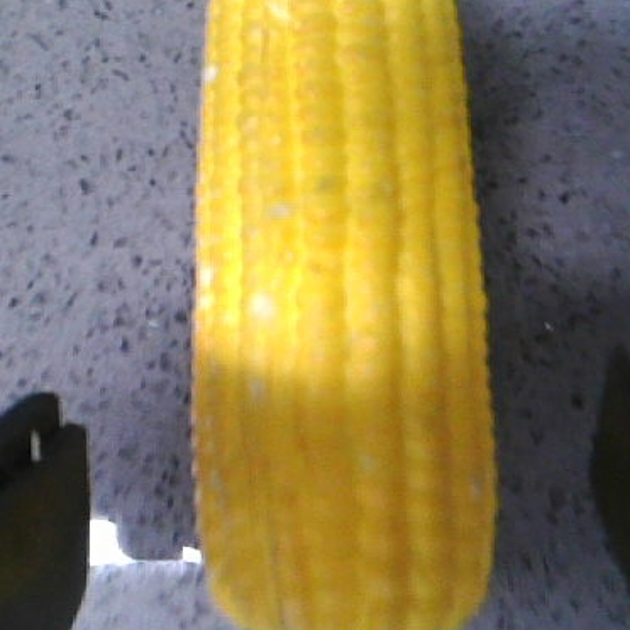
- Measure the sideways offset of the bright yellow corn cob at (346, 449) from the jaws.
- 1 mm right.
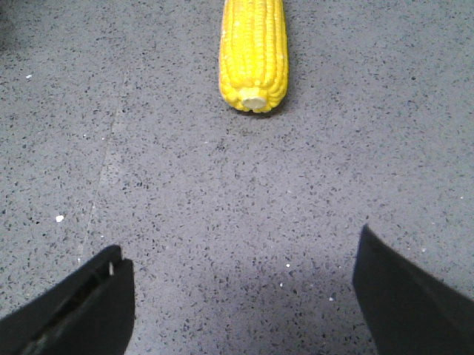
- Measure the sideways offset of the bright yellow corn cob from the jaws.
- 10 mm right.
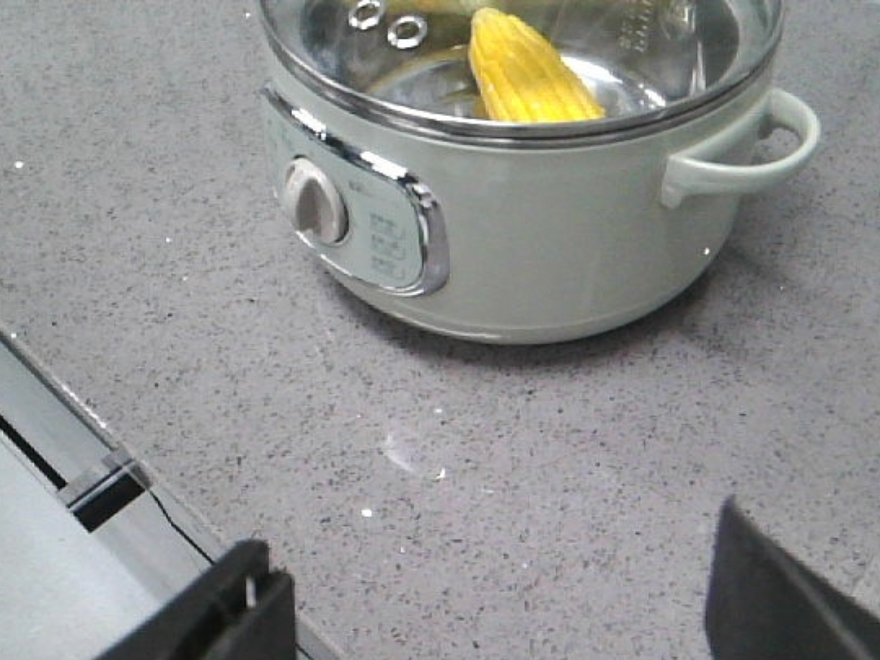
- Measure the sideways offset of the pot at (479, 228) from the jaws.
- 5 mm left.
